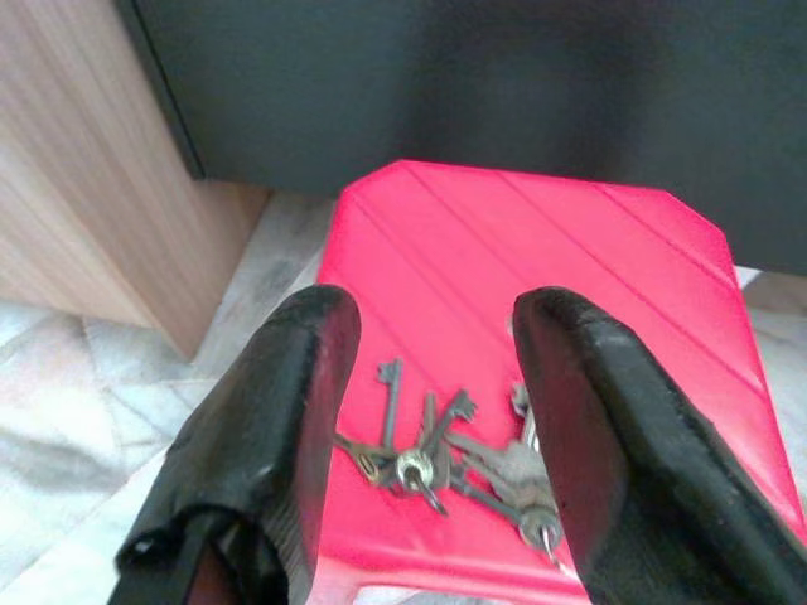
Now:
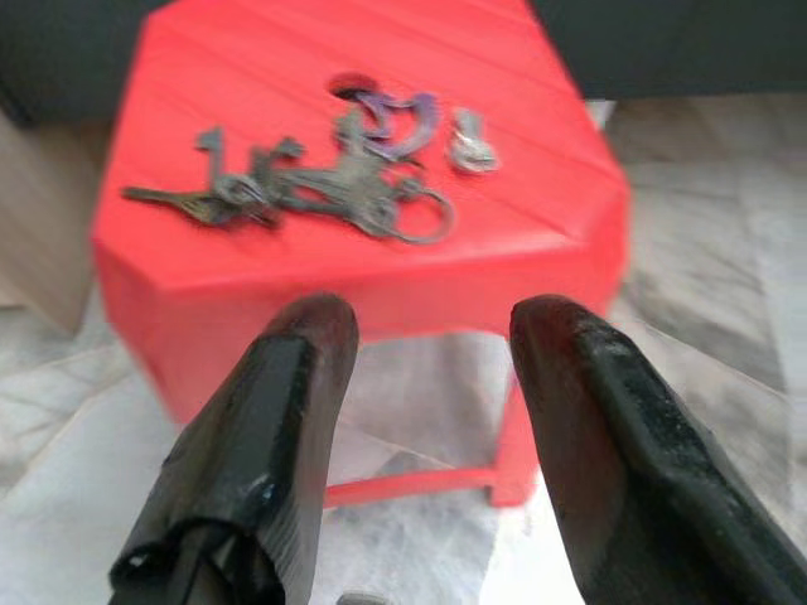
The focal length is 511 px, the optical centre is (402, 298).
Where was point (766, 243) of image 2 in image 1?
out of view
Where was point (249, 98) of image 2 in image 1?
[431, 326]
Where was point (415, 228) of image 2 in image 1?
hidden
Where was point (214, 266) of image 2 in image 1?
[380, 537]
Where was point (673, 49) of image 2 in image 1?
out of view
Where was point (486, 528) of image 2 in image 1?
out of view
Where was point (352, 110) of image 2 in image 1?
hidden
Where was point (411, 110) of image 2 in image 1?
hidden
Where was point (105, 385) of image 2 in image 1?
hidden
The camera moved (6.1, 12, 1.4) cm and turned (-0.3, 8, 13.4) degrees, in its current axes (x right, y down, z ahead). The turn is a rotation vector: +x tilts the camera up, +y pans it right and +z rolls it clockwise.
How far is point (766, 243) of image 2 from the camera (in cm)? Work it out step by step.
Same point in image 1: out of view, so can't triangulate
Depth by eye ≈ 80.4 cm
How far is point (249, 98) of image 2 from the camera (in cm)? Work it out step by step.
Same point in image 1: (431, 326)
Lens distortion: small
With the camera's turn undone = (431, 326) rotated by (0.3, -8, -13.4) degrees = (366, 324)
Shift in y = 324 − 98 = 226 px
Pixels from centre = 324 − 298 = 26 px
Depth = (focal length × move down − pixels from centre × move ahead) / shift = (511 × 12 − 26 × 1.4) / 226 = (6132 − 36.4) / 226 = 6095.6 / 226 = 27.0 cm
